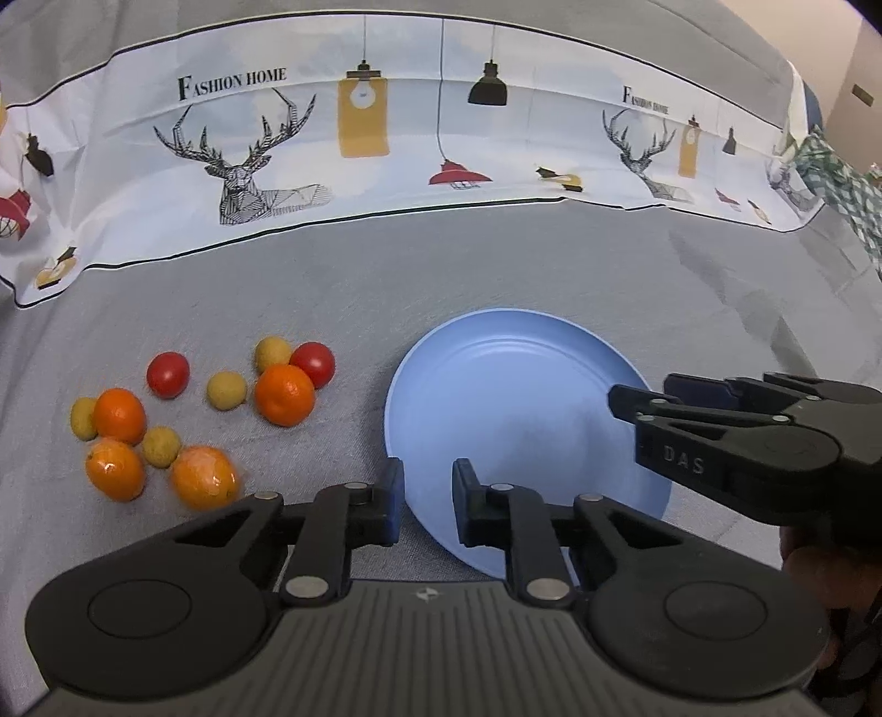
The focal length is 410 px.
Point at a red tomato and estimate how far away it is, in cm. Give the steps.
Position in the image: (313, 357)
Opposite edges: (299, 346), (331, 377)
Span in the image = √((331 − 299)² + (377 − 346)²) = 45 px
Real span ≈ 3.0 cm
Distance = focal length × real span / span in the image = 410 × 3.0 / 45 = 27.3 cm
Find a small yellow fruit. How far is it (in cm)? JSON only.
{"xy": [160, 447], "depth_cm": 20.3}
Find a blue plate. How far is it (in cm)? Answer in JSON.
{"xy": [506, 389], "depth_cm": 28.3}
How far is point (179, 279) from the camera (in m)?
0.302
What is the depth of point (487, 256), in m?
0.372
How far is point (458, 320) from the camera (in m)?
0.285
